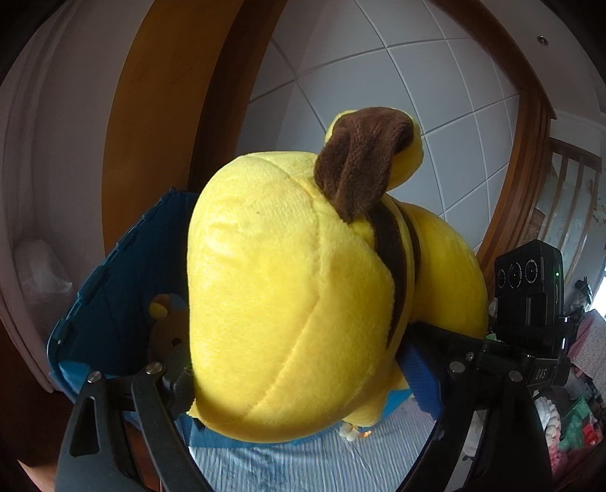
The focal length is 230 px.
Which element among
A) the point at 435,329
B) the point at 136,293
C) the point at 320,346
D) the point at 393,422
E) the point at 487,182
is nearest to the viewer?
the point at 320,346

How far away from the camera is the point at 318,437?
362mm

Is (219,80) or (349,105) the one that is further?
(349,105)

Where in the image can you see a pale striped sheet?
(303, 466)

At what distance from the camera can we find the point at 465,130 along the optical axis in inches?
33.18

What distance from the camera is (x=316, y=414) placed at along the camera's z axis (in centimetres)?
7.0

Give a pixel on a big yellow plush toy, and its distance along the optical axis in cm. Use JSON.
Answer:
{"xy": [288, 303], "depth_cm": 7.0}

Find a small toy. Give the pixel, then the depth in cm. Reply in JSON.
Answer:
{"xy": [352, 433], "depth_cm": 36.8}

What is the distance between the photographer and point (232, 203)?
0.266 feet

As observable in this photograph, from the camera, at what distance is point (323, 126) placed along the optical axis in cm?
73.4

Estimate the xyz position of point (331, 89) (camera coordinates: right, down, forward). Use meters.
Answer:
(0.100, -0.590, 0.672)

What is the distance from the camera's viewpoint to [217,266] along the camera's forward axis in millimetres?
78

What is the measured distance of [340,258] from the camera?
2.82 inches

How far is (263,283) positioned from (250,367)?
2.9 centimetres

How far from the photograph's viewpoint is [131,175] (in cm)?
50.8

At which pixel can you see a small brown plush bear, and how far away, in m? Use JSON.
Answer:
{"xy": [167, 326], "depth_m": 0.282}

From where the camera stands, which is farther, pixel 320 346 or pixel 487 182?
pixel 487 182

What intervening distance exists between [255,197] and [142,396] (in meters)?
0.083

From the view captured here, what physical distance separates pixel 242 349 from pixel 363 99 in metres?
0.920

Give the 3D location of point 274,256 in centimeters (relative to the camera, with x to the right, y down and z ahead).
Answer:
(-0.9, 0.0, 7.2)

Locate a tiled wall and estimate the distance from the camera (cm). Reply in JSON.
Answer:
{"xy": [398, 95], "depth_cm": 72.0}

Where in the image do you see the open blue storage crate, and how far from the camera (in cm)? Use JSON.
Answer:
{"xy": [114, 288], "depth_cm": 22.0}

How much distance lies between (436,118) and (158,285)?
1.192m
